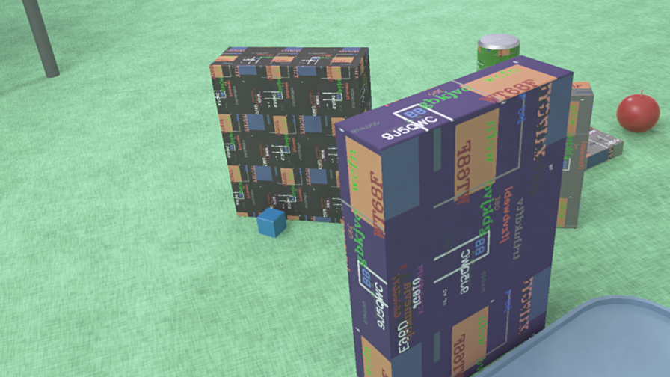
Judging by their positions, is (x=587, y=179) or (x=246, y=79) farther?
(x=587, y=179)

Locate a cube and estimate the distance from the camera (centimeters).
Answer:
(271, 222), 82.7 centimeters

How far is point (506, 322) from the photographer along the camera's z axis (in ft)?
2.03

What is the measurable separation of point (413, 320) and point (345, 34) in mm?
1073

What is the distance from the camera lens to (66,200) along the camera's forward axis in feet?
3.16

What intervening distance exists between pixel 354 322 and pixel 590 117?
0.36m

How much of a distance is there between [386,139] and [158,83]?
987 millimetres

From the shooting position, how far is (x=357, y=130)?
1.525 feet

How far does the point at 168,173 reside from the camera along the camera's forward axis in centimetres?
100.8

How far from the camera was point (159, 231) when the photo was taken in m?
0.87

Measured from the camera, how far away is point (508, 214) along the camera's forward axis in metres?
0.55

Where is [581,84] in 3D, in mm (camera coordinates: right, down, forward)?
(276, -117, 741)

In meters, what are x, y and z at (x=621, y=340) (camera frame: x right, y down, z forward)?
(0.278, 0.147, 0.641)

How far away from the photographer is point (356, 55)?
0.77 metres

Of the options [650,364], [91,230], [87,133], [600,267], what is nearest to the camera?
[650,364]

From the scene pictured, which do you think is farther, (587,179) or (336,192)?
(587,179)

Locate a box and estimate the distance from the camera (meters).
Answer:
(288, 125), 0.797 meters

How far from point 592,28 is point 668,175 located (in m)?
0.62

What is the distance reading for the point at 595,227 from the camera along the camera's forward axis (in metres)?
0.81
